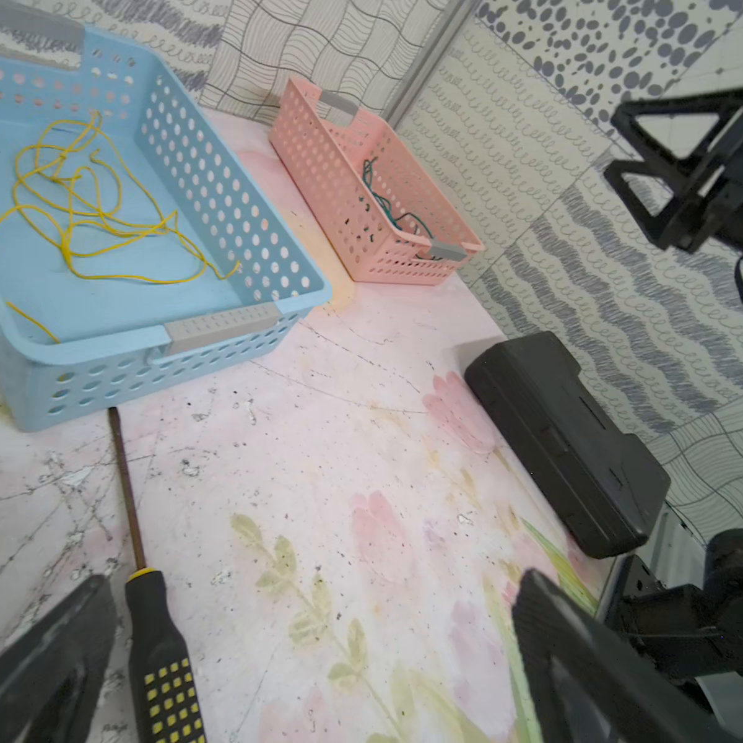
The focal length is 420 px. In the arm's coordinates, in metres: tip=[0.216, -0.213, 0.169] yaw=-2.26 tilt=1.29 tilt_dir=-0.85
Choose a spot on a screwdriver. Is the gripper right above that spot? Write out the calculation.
Screwdriver: at (163, 692)
Going straight down, the gripper lands at: (161, 693)
Offset right in the image ≈ 0.001 m
Offset up in the image ≈ 0.001 m
Image right, in the arm's axes = (cos(yaw), sin(yaw)) = (cos(-2.26), sin(-2.26)) = (-0.636, -0.772)
Image up, in the arm's axes = (-sin(yaw), cos(yaw)) = (0.772, -0.636)
Move = offset right × image right + offset up × image up = 0.001 × (-0.636, -0.772) + 0.001 × (0.772, -0.636) = (0.000, -0.001) m
Target = tip + move = (0.216, -0.213) + (0.000, -0.001) = (0.216, -0.214) m
Distance to move = √(0.000² + (-0.001)²) = 0.001 m
Lined up (within 0.02 m)? 0.001 < 0.02, so yes
